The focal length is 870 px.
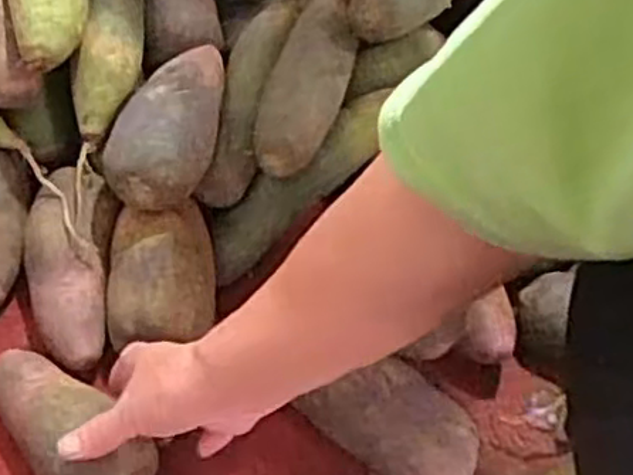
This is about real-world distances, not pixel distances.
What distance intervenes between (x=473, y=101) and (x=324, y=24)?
1.436 ft

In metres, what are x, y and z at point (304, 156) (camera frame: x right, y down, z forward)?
(-0.010, -0.059, 0.646)

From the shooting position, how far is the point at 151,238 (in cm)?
62.1

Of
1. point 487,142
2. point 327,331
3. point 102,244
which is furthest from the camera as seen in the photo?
point 102,244

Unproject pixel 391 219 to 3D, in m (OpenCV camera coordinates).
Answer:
(0.031, -0.008, 0.389)

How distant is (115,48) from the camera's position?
0.641 metres

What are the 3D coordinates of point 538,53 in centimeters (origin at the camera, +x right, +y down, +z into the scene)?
(5.7, -4.9, 24.5)

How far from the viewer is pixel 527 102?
0.254 metres

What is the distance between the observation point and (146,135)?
60.0 centimetres

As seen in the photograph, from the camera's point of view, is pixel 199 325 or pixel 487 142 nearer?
pixel 487 142

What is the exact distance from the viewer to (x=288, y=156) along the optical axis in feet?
2.109

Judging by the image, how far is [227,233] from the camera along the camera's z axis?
2.223 ft

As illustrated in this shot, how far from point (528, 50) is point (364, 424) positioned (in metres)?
0.375

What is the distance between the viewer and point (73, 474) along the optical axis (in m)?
0.520

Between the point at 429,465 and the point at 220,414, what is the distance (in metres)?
0.173

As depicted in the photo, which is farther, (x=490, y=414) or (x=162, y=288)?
(x=490, y=414)

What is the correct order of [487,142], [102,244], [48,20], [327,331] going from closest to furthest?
[487,142]
[327,331]
[48,20]
[102,244]

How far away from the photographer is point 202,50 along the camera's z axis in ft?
2.220

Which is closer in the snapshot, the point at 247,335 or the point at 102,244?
the point at 247,335

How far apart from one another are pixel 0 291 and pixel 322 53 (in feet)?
0.996

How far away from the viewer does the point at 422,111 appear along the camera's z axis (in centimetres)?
29.3

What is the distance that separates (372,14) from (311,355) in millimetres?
315
